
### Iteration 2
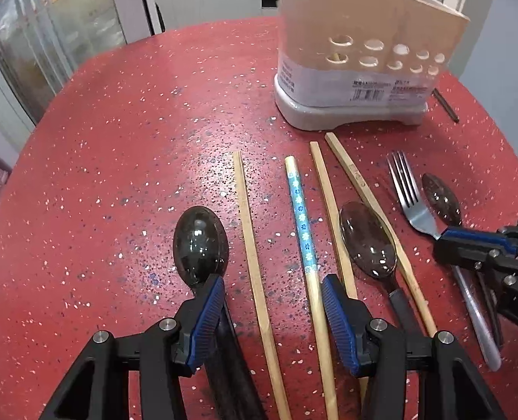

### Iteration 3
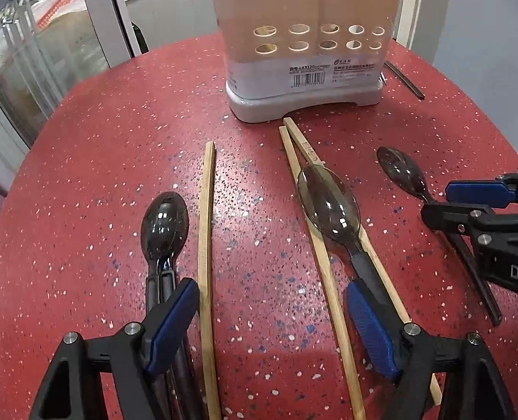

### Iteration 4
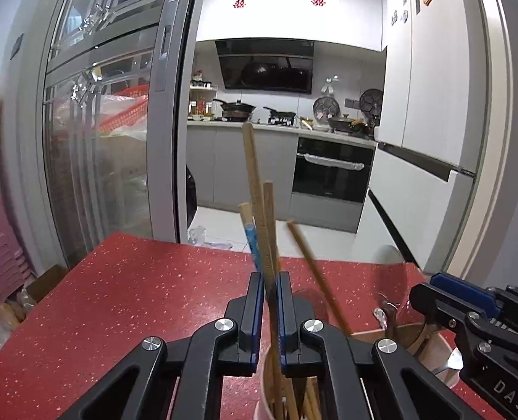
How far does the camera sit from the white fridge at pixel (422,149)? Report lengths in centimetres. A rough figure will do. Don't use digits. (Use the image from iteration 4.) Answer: Fifty-seven centimetres
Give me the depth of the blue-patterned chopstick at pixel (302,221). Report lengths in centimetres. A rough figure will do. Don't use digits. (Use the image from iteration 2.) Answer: Fifteen centimetres
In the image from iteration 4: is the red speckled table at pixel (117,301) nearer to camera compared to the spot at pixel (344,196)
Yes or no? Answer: Yes
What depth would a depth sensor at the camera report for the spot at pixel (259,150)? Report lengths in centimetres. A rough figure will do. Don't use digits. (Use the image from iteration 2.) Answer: Nineteen centimetres
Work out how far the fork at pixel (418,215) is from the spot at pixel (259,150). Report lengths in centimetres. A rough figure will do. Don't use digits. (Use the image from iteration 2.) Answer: Fourteen centimetres
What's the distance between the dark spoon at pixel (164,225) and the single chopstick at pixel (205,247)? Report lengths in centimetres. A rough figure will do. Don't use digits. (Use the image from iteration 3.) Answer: Three centimetres
